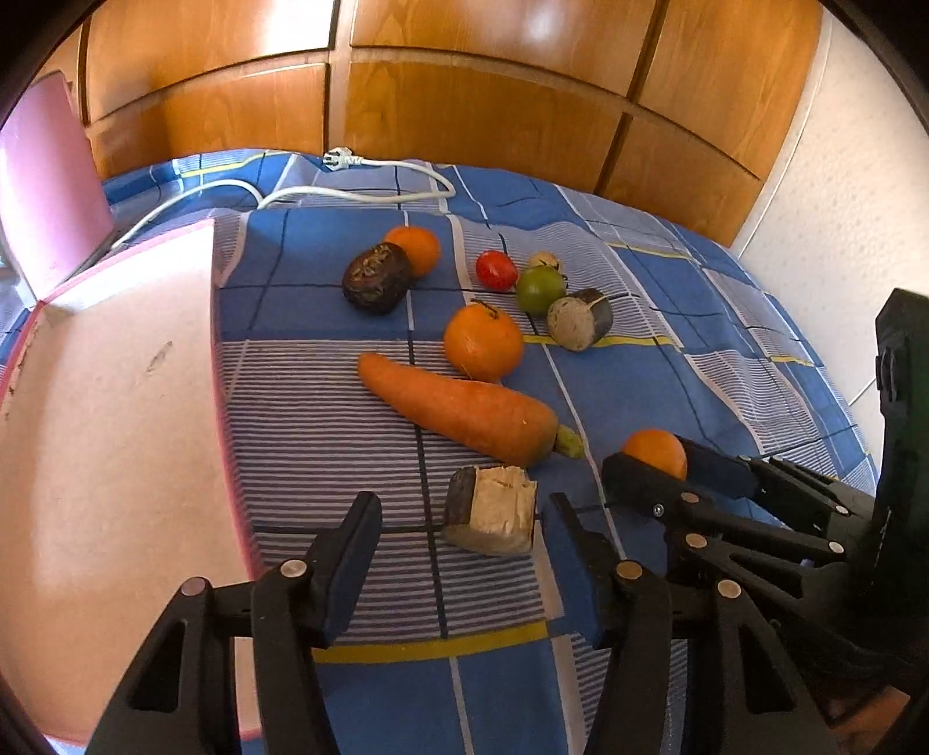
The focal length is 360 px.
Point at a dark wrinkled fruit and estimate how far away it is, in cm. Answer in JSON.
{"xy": [376, 277], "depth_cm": 18.2}
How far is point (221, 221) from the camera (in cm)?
20.8
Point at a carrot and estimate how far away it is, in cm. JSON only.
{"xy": [465, 410], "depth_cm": 14.1}
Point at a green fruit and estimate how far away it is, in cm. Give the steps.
Position in the image: (540, 289)
Edge pixels: (520, 272), (553, 303)
Apparent size = √((553 − 520)² + (303 − 272)²) = 45 px
True size ≈ 2.8 cm
Distance from the camera = focal length × true size ÷ apparent size = 360 × 2.8 ÷ 45 = 22.4 cm
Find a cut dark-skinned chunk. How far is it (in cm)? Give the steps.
Position in the image: (494, 511)
Edge pixels: (445, 506), (535, 513)
Apparent size = √((535 − 445)² + (513 − 506)²) = 90 px
True size ≈ 3.0 cm
Distance from the camera = focal length × true size ÷ apparent size = 360 × 3.0 ÷ 90 = 12.0 cm
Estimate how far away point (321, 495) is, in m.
0.127
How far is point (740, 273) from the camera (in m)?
0.410
